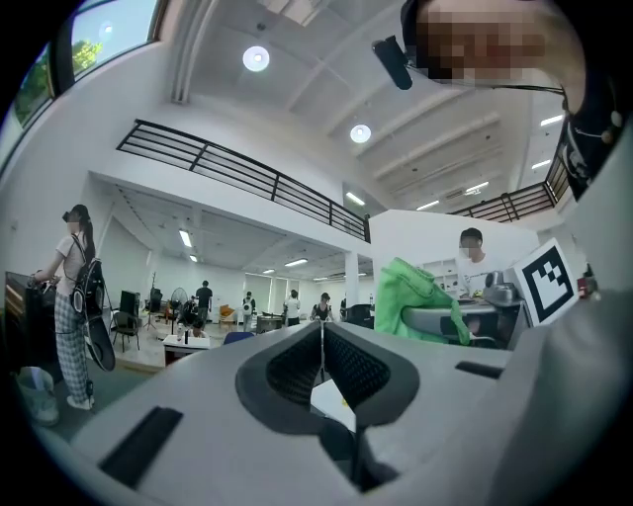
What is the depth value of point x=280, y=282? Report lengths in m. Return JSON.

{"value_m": 6.63}

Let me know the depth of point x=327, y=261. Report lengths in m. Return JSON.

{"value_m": 5.21}

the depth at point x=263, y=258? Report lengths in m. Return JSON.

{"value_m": 4.85}

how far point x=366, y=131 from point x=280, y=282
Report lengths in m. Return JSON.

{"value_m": 6.38}

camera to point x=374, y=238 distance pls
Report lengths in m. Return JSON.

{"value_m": 4.20}

